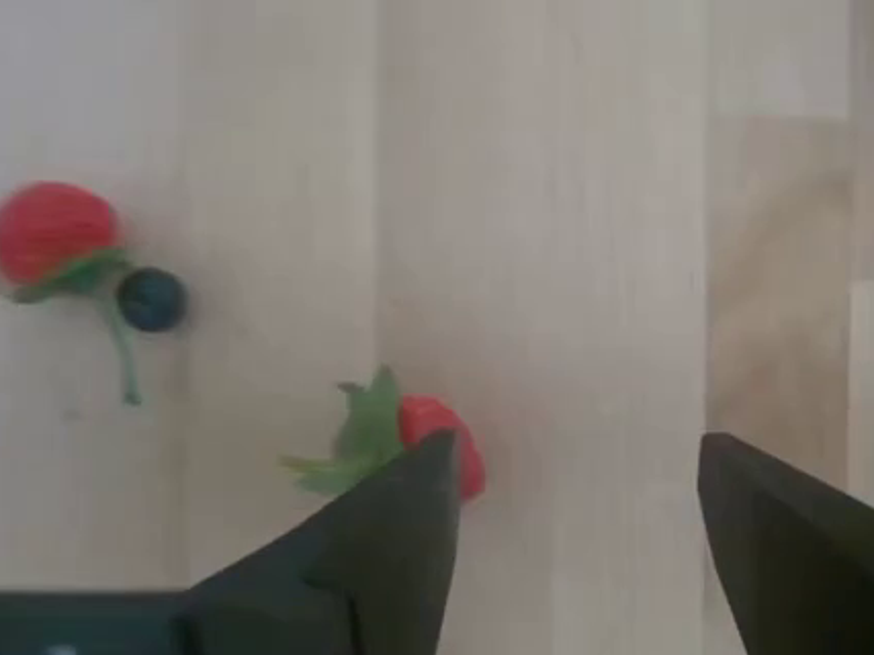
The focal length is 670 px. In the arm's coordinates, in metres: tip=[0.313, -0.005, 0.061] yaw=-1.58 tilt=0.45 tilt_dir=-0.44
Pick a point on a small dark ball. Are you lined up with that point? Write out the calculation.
Small dark ball: at (152, 293)
Where the gripper would land: (499, 443)
Gap right in the picture ≈ -0.087 m
Gap up in the picture ≈ 0.037 m
Picture right, in the arm's axes = (cos(yaw), sin(yaw)) = (cos(-1.58), sin(-1.58)) = (-0.009, -1.000)
Picture up, in the arm's axes = (-sin(yaw), cos(yaw)) = (1.000, -0.009)
Move = gap right × picture right + gap up × picture up = -0.087 × (-0.009, -1.000) + 0.037 × (1.000, -0.009) = (0.038, 0.087) m
Goal = tip + move = (0.313, -0.005) + (0.038, 0.087) = (0.351, 0.082) m
Length of the move = √(0.038² + 0.087²) = 0.095 m
Lined up (within 0.02 m)? 0.095 ≥ 0.02, so no
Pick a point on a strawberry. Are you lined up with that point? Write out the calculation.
Strawberry: at (391, 420)
Where the gripper would land: (499, 443)
Gap right in the picture ≈ -0.029 m
Gap up in the picture ≈ 0.006 m
Picture right, in the arm's axes = (cos(yaw), sin(yaw)) = (cos(-1.58), sin(-1.58)) = (-0.009, -1.000)
Picture up, in the arm's axes = (-sin(yaw), cos(yaw)) = (1.000, -0.009)
Move = gap right × picture right + gap up × picture up = -0.029 × (-0.009, -1.000) + 0.006 × (1.000, -0.009) = (0.006, 0.029) m
Goal = tip + move = (0.313, -0.005) + (0.006, 0.029) = (0.319, 0.024) m
Length of the move = √(0.006² + 0.029²) = 0.030 m
Lined up (within 0.02 m)? 0.030 ≥ 0.02, so no
